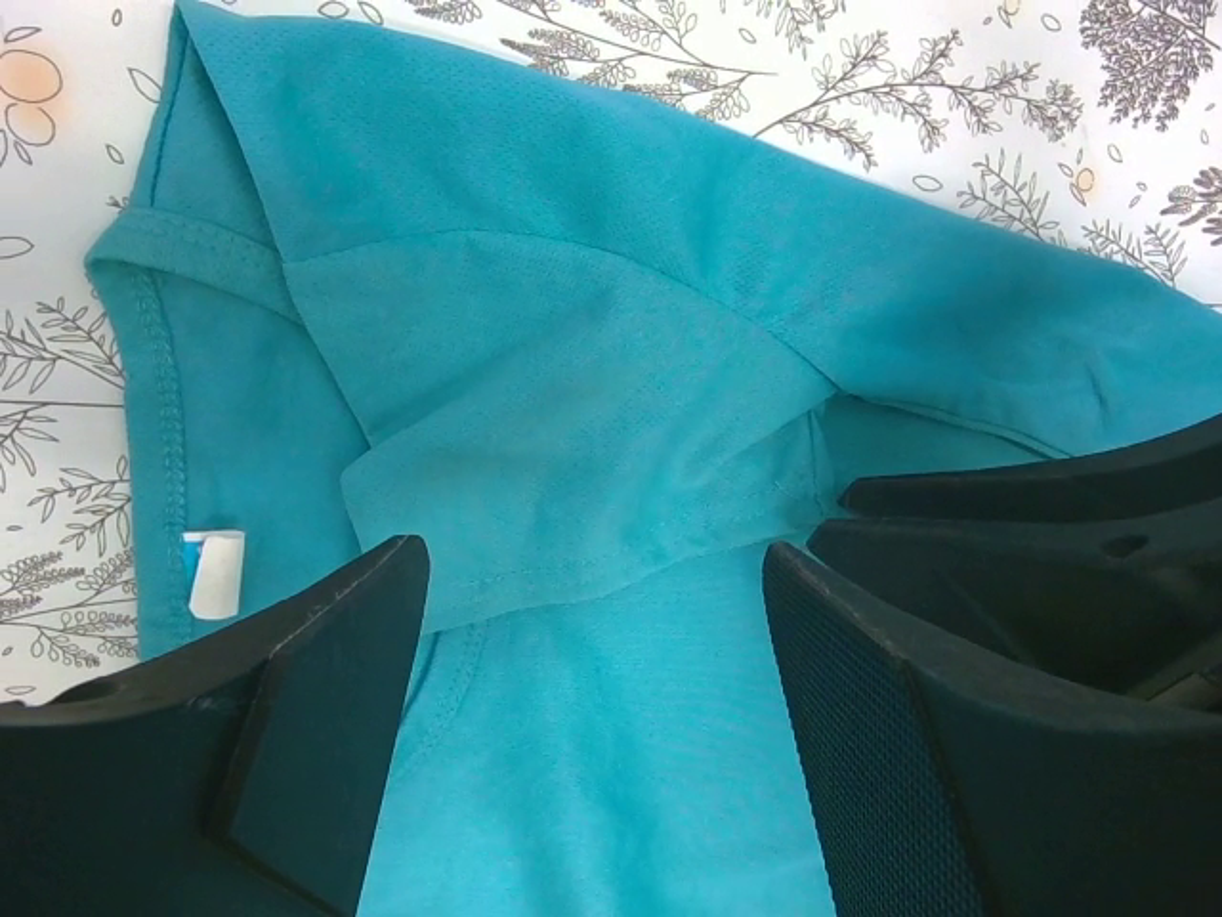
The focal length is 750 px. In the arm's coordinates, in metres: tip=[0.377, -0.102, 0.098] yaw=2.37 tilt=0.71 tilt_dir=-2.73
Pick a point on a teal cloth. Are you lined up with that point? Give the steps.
Teal cloth: pixel (537, 323)
Going straight down, the gripper lands at: (523, 483)
Error right in the picture: about 0.005 m
Error up in the picture: about 0.042 m
Picture right, in the arm's axes = (cos(yaw), sin(yaw)) = (cos(2.37), sin(2.37)) = (-0.717, 0.697)
Picture up, in the arm's axes = (-sin(yaw), cos(yaw)) = (-0.697, -0.717)
Move = error right * picture right + error up * picture up = 0.005 * (-0.717, 0.697) + 0.042 * (-0.697, -0.717) = (-0.033, -0.027) m
New position = tip + move = (0.377, -0.102) + (-0.033, -0.027) = (0.344, -0.129) m
Length of the move = sqrt((-0.033)^2 + (-0.027)^2) = 0.043 m
Lined up (within 0.02 m)? 0.043 >= 0.02, so no
